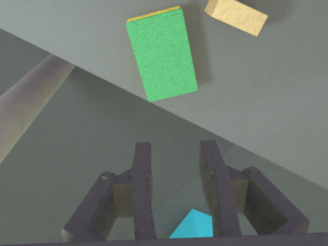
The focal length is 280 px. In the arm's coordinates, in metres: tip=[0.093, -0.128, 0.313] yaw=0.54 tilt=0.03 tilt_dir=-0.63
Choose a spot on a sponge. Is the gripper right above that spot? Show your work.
Sponge: pixel (163, 53)
Spot straight below the gripper: (161, 54)
Error right in the image ≈ 0.002 m
Error up in the image ≈ 0.002 m
Image right, in the arm's axes = (cos(yaw), sin(yaw)) = (cos(0.54), sin(0.54)) = (0.858, 0.514)
Image up, in the arm's axes = (-sin(yaw), cos(yaw)) = (-0.514, 0.858)
Move = error right × image right + error up × image up = 0.002 × (0.858, 0.514) + 0.002 × (-0.514, 0.858) = (0.001, 0.003) m
New position = tip + move = (0.093, -0.128) + (0.001, 0.003) = (0.094, -0.125) m
Length of the move = √(0.001² + 0.003²) = 0.003 m
Lined up (within 0.02 m)? 0.003 < 0.02, so yes
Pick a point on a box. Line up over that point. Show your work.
Box: pixel (237, 15)
Spot straight below the gripper: (161, 54)
Error right in the image ≈ 0.090 m
Error up in the image ≈ 0.051 m
Image right, in the arm's axes = (cos(yaw), sin(yaw)) = (cos(0.54), sin(0.54)) = (0.858, 0.514)
Image up, in the arm's axes = (-sin(yaw), cos(yaw)) = (-0.514, 0.858)
Move = error right × image right + error up × image up = 0.090 × (0.858, 0.514) + 0.051 × (-0.514, 0.858) = (0.051, 0.090) m
New position = tip + move = (0.093, -0.128) + (0.051, 0.090) = (0.144, -0.038) m
Length of the move = √(0.051² + 0.090²) = 0.103 m
Lined up before the move (within 0.02 m)? 0.103 ≥ 0.02, so no
